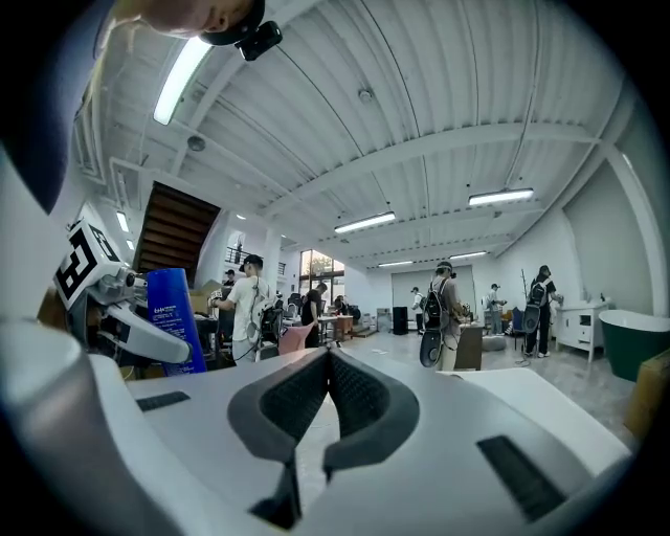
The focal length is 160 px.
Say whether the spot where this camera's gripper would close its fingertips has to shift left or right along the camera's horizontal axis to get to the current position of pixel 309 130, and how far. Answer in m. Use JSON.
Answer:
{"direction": "left", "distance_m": 0.239}

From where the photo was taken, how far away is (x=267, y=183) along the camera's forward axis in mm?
2221

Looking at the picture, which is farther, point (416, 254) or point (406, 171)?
point (416, 254)

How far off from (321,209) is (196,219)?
8.517 feet

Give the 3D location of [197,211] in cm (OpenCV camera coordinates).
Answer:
(-266.9, -120.3, 248.4)

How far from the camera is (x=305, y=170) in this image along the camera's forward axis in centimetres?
199.3

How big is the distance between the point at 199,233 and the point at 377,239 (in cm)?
432.4

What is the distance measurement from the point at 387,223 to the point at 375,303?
2.90m

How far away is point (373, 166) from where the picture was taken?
1.68 meters

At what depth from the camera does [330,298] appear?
5.25m

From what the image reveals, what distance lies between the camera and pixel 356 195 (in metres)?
2.51

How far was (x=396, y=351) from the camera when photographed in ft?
10.82

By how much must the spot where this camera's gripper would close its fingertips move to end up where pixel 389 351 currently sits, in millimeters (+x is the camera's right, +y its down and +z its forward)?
(1360, 1777, 3226)

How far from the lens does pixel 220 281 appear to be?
7.522 ft

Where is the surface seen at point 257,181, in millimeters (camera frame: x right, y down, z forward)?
(-1166, -1421, 2150)

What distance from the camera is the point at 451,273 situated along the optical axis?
1807 millimetres

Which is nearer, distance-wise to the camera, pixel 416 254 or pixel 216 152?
pixel 216 152

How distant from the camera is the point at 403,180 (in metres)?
2.09

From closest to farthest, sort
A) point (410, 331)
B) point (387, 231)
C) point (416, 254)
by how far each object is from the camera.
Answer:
point (387, 231) → point (416, 254) → point (410, 331)

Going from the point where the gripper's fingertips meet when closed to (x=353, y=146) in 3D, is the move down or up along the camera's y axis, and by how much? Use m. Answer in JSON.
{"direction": "up", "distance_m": 1.574}

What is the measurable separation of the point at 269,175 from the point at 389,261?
408.6cm

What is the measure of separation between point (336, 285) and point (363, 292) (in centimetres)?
106.4

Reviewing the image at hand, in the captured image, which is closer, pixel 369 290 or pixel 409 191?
pixel 409 191

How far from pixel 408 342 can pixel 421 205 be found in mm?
3549

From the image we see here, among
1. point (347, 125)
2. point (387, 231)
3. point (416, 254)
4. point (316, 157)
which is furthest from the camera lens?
point (416, 254)

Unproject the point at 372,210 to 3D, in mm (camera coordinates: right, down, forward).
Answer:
(790, -1197, 2920)

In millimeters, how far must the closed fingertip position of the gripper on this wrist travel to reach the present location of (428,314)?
2105
